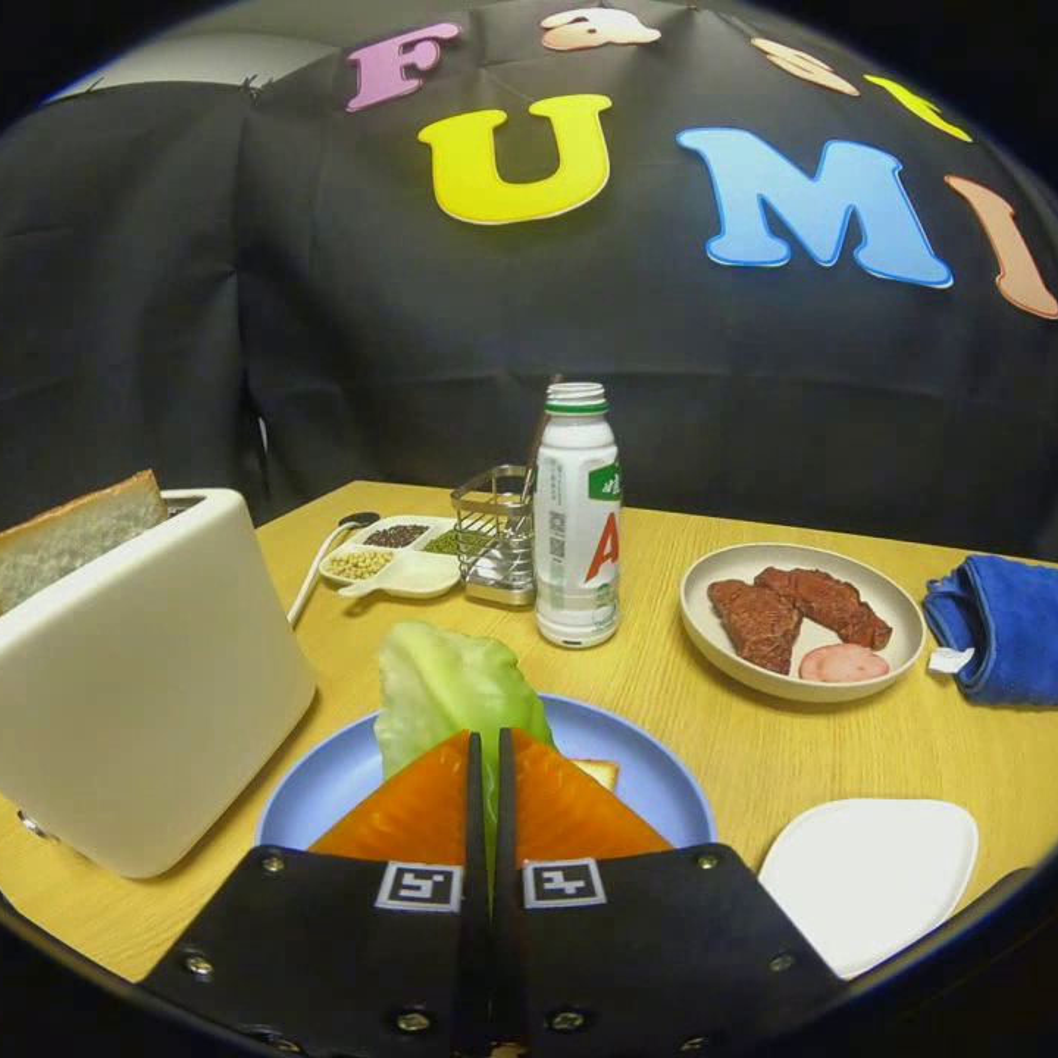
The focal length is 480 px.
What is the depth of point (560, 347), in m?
0.602
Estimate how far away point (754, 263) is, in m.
0.439
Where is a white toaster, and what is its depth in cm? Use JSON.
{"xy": [121, 689], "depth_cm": 15.1}
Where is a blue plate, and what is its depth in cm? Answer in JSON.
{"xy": [659, 781], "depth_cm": 20.5}
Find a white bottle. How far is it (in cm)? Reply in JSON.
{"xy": [579, 517], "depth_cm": 30.2}
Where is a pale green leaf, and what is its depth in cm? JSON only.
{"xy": [454, 685], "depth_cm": 15.6}
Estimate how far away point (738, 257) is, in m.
0.445
